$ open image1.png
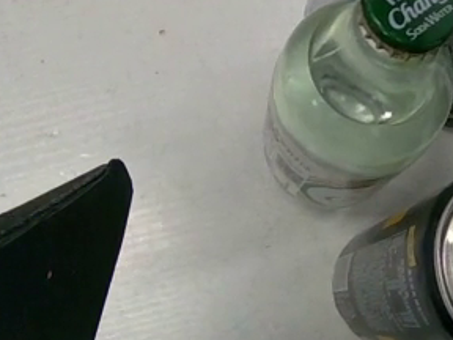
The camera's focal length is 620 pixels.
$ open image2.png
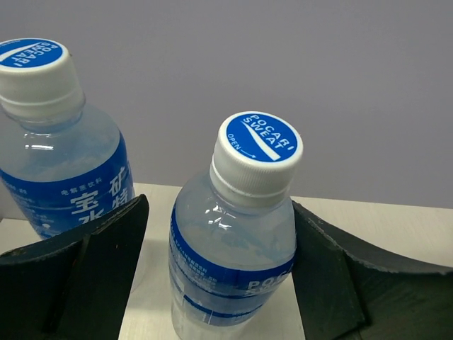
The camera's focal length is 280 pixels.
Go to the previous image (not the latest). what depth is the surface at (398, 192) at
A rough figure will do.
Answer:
Approx. 31 centimetres.
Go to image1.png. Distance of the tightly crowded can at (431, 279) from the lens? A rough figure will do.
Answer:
Approx. 16 centimetres.
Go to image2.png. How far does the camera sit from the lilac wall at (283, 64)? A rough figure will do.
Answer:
Approx. 24 centimetres.
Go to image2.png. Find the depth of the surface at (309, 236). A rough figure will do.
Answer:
Approx. 11 centimetres.
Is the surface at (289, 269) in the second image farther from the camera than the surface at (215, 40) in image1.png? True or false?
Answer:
False.
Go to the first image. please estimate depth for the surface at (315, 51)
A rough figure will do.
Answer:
Approx. 19 centimetres.
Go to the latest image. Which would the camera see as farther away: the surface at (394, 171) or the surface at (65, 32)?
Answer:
The surface at (394, 171).
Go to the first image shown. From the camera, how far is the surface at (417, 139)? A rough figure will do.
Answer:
Approx. 20 centimetres.
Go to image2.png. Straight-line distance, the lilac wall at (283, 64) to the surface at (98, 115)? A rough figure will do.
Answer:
Approx. 17 centimetres.
